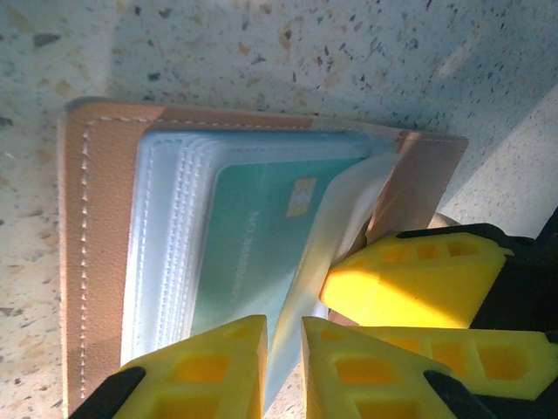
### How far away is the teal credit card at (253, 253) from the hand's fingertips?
2.5 cm

